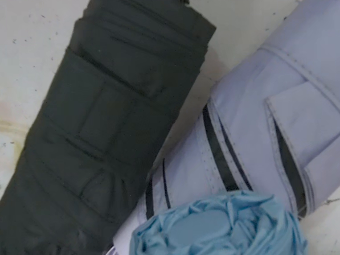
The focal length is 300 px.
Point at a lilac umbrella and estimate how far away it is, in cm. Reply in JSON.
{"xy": [329, 72], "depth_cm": 11.6}
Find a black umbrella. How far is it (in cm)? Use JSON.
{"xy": [103, 127], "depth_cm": 12.4}
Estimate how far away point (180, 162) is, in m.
0.141
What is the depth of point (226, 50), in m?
0.159
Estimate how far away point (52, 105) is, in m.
0.126
